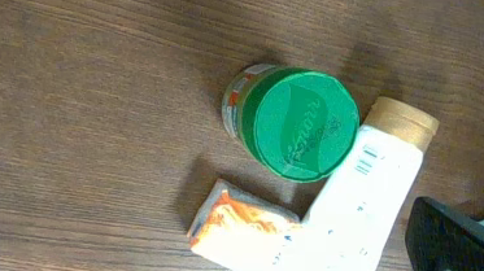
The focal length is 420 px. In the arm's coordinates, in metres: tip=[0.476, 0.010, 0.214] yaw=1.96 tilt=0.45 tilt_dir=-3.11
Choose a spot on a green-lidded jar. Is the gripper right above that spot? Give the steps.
Green-lidded jar: at (288, 106)
Going straight down, the gripper lands at: (149, 109)
Error right in the image ≈ 0.075 m
Error up in the image ≈ 0.010 m
Image right, in the arm's axes = (cos(yaw), sin(yaw)) = (cos(1.96), sin(1.96)) = (-0.379, 0.925)
Image up, in the arm's axes = (-sin(yaw), cos(yaw)) = (-0.925, -0.379)
Move = error right × image right + error up × image up = 0.075 × (-0.379, 0.925) + 0.010 × (-0.925, -0.379) = (-0.038, 0.066) m
Target = tip + move = (0.476, 0.010) + (-0.038, 0.066) = (0.438, 0.076) m
Length of the move = √((-0.038)² + 0.066²) = 0.076 m
Lined up (within 0.02 m)? 0.076 ≥ 0.02, so no
